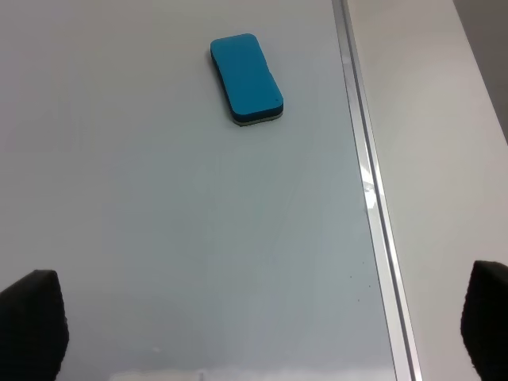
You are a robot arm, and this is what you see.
Hey, how wide's the eraser at [247, 78]?
roughly 2.1 in
How far does the camera sit from the eraser at [247, 78]?
19.4 in, roughly.
